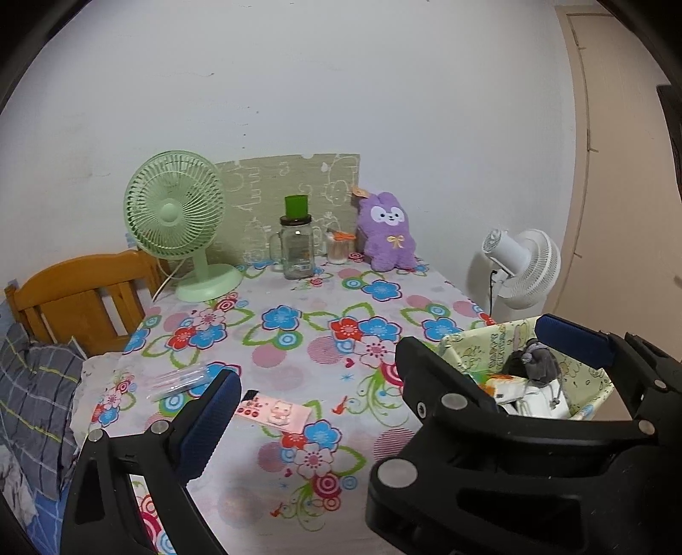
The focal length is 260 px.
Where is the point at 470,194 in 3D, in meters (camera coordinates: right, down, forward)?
(0.426, -0.352, 0.758)

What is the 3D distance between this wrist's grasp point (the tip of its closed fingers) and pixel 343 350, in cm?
26.6

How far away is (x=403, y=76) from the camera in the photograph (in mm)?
525

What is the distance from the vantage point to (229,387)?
0.326ft

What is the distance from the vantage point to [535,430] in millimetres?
43

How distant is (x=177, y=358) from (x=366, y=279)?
1.407ft

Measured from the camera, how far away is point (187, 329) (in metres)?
0.430

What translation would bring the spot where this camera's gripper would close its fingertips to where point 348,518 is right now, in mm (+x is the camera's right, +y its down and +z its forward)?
(4, 168, 50)

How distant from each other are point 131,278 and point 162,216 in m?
0.362

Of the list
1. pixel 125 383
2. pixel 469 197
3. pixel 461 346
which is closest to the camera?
pixel 461 346

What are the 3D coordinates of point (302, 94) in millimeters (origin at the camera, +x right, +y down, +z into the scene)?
(-105, -517, 509)

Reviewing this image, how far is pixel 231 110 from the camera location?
485 mm

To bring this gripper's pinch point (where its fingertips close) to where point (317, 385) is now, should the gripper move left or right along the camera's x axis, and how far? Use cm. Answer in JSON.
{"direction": "left", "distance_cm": 3.4}

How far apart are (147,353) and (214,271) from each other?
0.290m

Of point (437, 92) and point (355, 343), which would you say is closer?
point (355, 343)

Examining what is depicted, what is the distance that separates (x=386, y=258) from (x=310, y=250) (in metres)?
0.185

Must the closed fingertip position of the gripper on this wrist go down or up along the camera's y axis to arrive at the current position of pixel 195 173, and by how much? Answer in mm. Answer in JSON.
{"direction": "up", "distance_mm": 255}

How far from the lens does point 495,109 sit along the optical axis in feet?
2.008

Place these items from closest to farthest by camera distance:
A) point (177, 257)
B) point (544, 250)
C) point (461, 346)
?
point (461, 346)
point (177, 257)
point (544, 250)

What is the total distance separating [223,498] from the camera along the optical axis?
0.609ft

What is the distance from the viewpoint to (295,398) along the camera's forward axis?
31.2cm

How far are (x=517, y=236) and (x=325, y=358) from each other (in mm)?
816

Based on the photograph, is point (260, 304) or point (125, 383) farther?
point (260, 304)

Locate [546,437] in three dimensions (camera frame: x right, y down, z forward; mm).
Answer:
(45, 31, 39)

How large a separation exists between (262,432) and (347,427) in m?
0.099

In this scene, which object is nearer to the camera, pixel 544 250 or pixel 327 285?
pixel 327 285

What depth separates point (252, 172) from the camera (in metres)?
0.585
